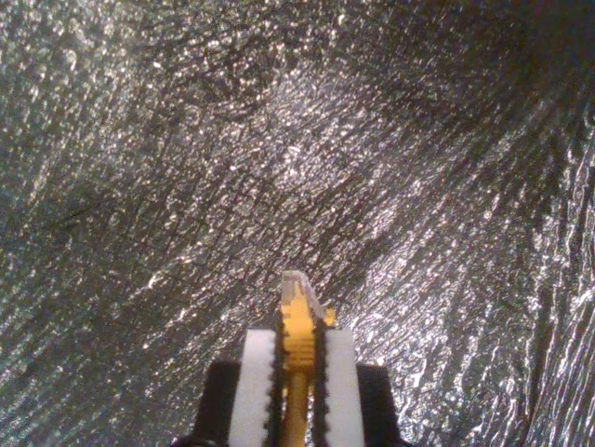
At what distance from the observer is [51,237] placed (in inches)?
9.43

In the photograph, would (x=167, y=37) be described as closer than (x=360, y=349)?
Yes

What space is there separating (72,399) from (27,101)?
12.9 cm

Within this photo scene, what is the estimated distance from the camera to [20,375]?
24.9cm

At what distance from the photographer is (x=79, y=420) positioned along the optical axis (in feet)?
0.839

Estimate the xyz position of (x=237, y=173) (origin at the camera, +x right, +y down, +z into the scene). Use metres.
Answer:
(-0.029, -0.021, 0.244)

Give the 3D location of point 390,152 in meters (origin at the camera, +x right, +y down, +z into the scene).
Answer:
(0.039, -0.031, 0.252)

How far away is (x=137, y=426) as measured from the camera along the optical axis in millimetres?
259

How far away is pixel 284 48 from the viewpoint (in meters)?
0.236

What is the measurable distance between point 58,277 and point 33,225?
0.080 ft

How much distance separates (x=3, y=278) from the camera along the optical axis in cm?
24.0

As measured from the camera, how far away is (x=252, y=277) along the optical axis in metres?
0.254

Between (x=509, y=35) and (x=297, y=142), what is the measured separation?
0.339ft

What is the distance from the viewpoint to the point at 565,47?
0.252 metres

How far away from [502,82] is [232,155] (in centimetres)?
12.3

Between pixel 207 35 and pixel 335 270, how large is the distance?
0.115 m

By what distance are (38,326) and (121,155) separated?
8.3 cm

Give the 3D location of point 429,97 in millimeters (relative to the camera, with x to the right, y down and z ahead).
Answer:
(55, -55, 250)

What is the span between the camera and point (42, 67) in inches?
8.87

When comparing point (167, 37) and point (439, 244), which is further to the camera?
point (439, 244)
